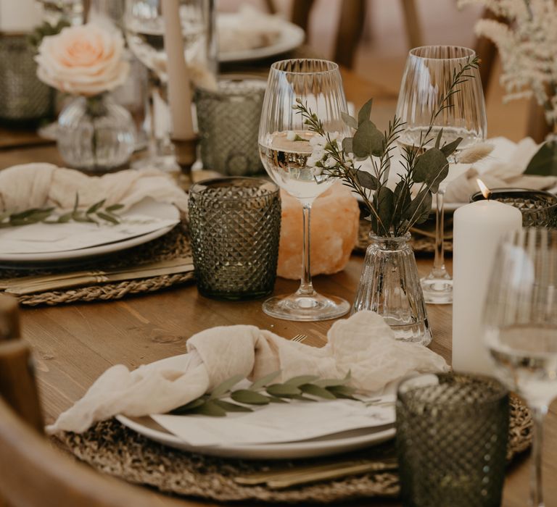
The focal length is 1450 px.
Check whether the ribbed wine glass at (294, 165) measures more than 0.05 meters from side to side. Yes or no? Answer: Yes.
how long is the woven placemat at (220, 472) actually, not in the image
Give it in metres. Digits only. Answer: 0.343
The cream linen napkin at (249, 361) or the gold cutlery at (96, 279): which one is farther away from the camera? Answer: gold cutlery
